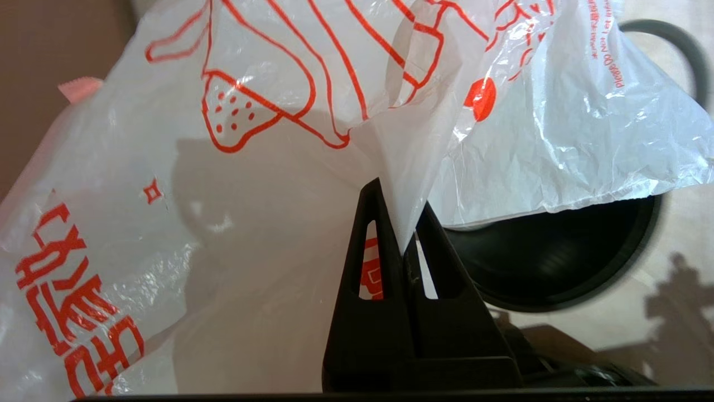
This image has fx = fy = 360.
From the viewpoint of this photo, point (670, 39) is 60cm away.
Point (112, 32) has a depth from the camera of 53cm.
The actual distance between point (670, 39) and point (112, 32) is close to 89cm.
